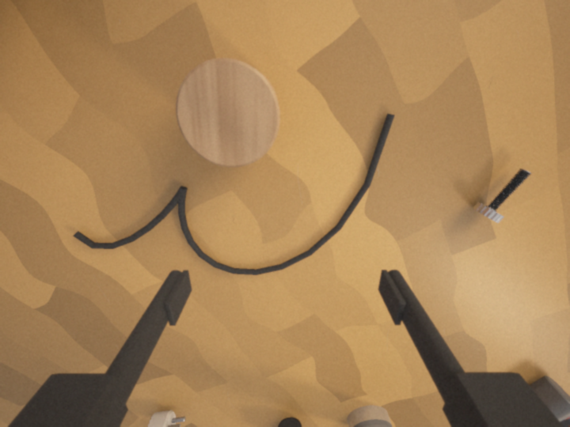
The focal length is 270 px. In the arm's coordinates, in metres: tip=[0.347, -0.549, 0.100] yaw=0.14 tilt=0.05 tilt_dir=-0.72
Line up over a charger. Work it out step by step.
Charger: pixel (552, 397)
Going straight down, the gripper lands at: (280, 199)
Gap right in the picture ≈ 0.296 m
Gap up in the picture ≈ -0.231 m
Picture right, in the arm's axes = (cos(yaw), sin(yaw)) = (cos(0.14), sin(0.14)) = (0.990, 0.140)
Picture up, in the arm's axes = (-sin(yaw), cos(yaw)) = (-0.140, 0.990)
Move = gap right * picture right + gap up * picture up = 0.296 * (0.990, 0.140) + (-0.231) * (-0.140, 0.990) = (0.325, -0.187) m
New position = tip + move = (0.347, -0.549) + (0.325, -0.187) = (0.672, -0.736) m
Length of the move = sqrt(0.325^2 + (-0.187)^2) = 0.375 m
Lined up before moving (within 0.02 m)? 0.375 >= 0.02, so no
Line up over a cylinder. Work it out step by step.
Cylinder: pixel (228, 112)
Going straight down, the gripper lands at: (280, 199)
Gap right in the picture ≈ -0.025 m
Gap up in the picture ≈ 0.066 m
Picture right, in the arm's axes = (cos(yaw), sin(yaw)) = (cos(0.14), sin(0.14)) = (0.990, 0.140)
Picture up, in the arm's axes = (-sin(yaw), cos(yaw)) = (-0.140, 0.990)
Move = gap right * picture right + gap up * picture up = -0.025 * (0.990, 0.140) + 0.066 * (-0.140, 0.990) = (-0.034, 0.062) m
New position = tip + move = (0.347, -0.549) + (-0.034, 0.062) = (0.313, -0.487) m
Length of the move = sqrt((-0.034)^2 + 0.062^2) = 0.071 m
Lined up before moving (within 0.02 m)? 0.071 >= 0.02, so no
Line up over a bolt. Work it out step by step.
Bolt: pixel (502, 197)
Going straight down, the gripper lands at: (280, 199)
Gap right in the picture ≈ 0.159 m
Gap up in the picture ≈ 0.005 m
Picture right, in the arm's axes = (cos(yaw), sin(yaw)) = (cos(0.14), sin(0.14)) = (0.990, 0.140)
Picture up, in the arm's axes = (-sin(yaw), cos(yaw)) = (-0.140, 0.990)
Move = gap right * picture right + gap up * picture up = 0.159 * (0.990, 0.140) + 0.005 * (-0.140, 0.990) = (0.157, 0.027) m
New position = tip + move = (0.347, -0.549) + (0.157, 0.027) = (0.504, -0.522) m
Length of the move = sqrt(0.157^2 + 0.027^2) = 0.159 m
Lined up before moving (within 0.02 m)? 0.159 >= 0.02, so no
